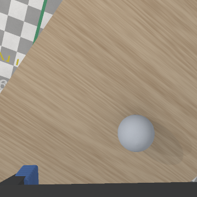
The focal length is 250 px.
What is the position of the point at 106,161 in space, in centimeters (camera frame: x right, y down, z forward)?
(1.0, 7.9, 31.9)

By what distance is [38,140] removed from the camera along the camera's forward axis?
31.4 cm

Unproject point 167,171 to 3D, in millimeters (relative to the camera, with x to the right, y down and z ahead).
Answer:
(87, 91, 318)

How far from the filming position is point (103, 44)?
255mm

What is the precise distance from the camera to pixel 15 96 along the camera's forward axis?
29.0 centimetres

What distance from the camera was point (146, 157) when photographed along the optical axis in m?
0.312

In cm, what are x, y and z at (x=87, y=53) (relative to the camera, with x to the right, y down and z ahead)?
(-1.2, -4.7, 26.1)

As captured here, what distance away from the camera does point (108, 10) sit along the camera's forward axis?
0.240m

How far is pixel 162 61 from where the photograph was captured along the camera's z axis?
0.257 m

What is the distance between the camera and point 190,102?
10.82 inches

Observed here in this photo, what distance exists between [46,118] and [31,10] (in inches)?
4.82

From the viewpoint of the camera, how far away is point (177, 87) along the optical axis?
26.9 cm

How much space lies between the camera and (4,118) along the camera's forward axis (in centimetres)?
30.4
